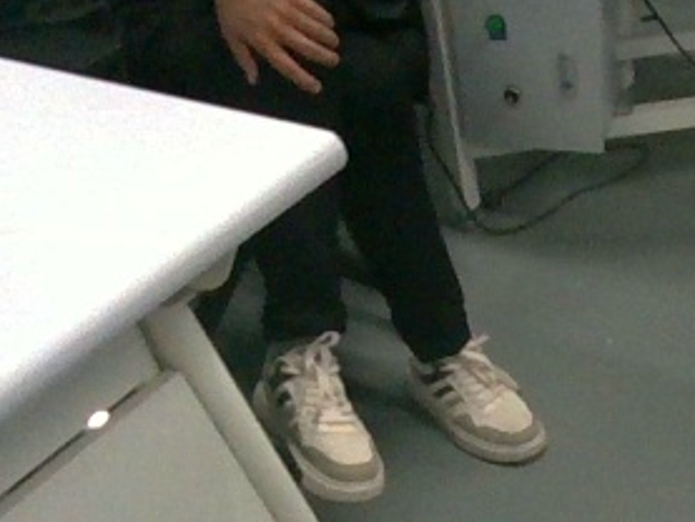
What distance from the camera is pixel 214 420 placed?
2.625ft

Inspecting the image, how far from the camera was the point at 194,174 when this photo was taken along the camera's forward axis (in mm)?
647

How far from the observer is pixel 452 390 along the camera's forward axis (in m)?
1.45

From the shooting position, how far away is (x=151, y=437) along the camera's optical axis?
0.76 m

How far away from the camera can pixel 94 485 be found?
723 millimetres

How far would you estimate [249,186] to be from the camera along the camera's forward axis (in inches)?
24.51

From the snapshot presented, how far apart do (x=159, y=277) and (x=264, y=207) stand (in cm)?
8.1

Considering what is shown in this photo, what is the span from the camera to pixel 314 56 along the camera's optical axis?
119.0 cm

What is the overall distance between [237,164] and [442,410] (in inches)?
34.86

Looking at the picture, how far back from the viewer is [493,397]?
1.42 m

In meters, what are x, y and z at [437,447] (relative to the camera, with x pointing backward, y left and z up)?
(-1.472, -0.131, -0.277)

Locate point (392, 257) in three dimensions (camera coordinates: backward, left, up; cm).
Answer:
(-138.3, -6.2, 0.3)

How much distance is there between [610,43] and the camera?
1.69 meters

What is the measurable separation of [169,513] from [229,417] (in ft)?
0.28

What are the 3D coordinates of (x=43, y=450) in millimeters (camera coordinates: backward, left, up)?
(-698, 198, -128)
